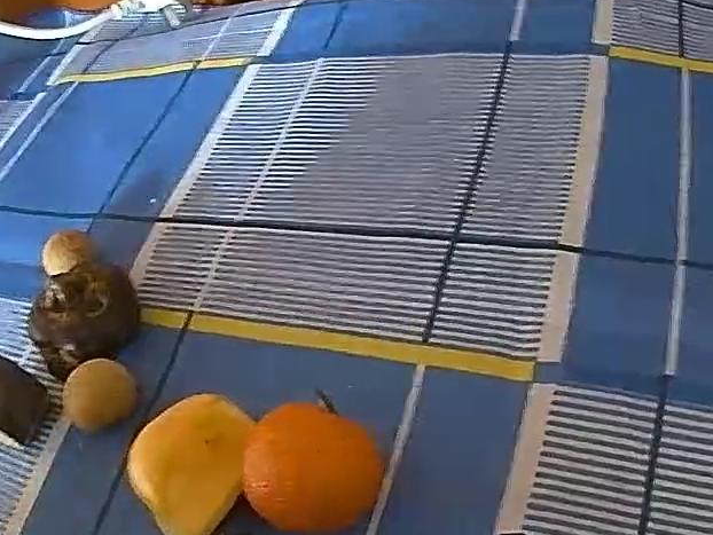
To move the yellow fruit near (185, 461) away from the middle of the image, do I slide it right or left? Answer: left
To tow the small tan round fruit near (101, 393) closer to the centre of the photo, which side of it should the rope be tied to, left or right? Answer: right
